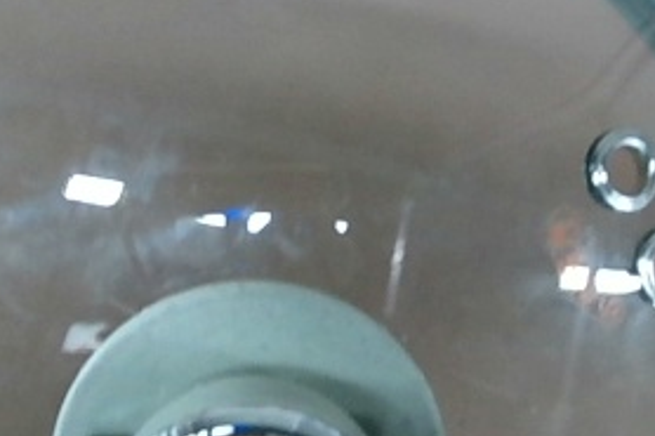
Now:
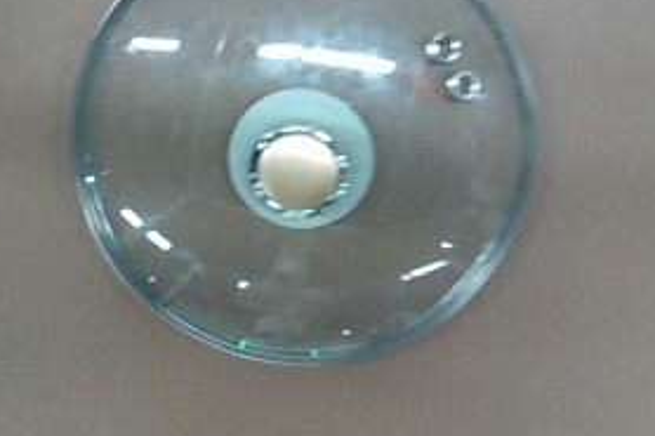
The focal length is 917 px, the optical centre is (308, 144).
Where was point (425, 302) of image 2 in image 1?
hidden
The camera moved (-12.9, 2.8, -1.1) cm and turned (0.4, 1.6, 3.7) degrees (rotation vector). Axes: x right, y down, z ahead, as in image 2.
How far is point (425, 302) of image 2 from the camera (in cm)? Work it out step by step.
Same point in image 1: hidden, so can't triangulate
Depth ≈ 49.2 cm
